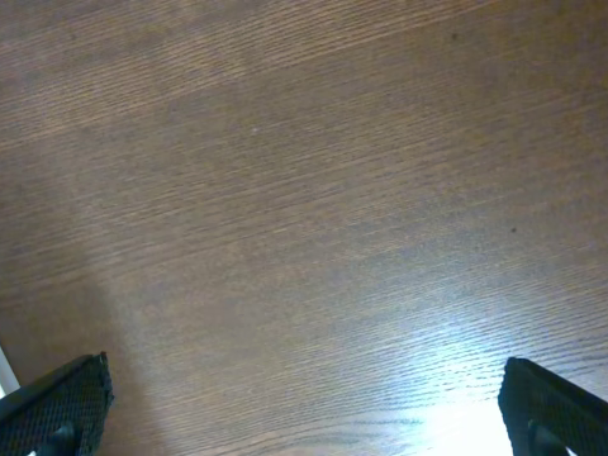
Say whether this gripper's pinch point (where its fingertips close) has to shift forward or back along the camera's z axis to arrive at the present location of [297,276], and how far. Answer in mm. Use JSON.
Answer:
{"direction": "forward", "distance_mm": 194}

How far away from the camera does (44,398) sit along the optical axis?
7.2cm

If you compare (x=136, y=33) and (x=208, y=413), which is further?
(x=208, y=413)

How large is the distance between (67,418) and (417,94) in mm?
265

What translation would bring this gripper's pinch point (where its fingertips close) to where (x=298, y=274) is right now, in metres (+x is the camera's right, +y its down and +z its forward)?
(-0.003, -0.002, 0.194)

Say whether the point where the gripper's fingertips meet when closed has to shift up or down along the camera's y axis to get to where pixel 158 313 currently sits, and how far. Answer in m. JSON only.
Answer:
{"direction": "down", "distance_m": 0.026}

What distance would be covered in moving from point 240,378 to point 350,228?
0.134m

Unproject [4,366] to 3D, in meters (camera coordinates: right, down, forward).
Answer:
(-0.202, 0.093, 0.273)

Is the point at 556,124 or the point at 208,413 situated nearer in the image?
the point at 556,124

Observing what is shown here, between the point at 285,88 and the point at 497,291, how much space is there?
0.671 ft

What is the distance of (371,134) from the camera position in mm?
280

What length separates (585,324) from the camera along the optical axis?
0.960 ft

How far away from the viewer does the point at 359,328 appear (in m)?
0.293

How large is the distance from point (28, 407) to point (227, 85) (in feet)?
0.799

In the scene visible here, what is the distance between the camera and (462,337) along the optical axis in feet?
0.963

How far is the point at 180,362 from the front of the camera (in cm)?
29.5

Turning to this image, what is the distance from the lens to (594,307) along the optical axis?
0.291 metres

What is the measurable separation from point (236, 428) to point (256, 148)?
203 mm

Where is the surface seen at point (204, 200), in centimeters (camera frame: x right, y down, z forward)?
(-6.9, -1.9, 28.4)

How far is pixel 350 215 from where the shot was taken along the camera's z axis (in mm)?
285

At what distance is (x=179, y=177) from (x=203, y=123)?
0.134 feet

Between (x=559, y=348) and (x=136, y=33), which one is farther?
(x=559, y=348)

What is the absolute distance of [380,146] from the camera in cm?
28.0

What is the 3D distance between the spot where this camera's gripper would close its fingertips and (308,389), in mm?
219

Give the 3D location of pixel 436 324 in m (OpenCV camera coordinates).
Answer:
(0.094, 0.069, 0.293)
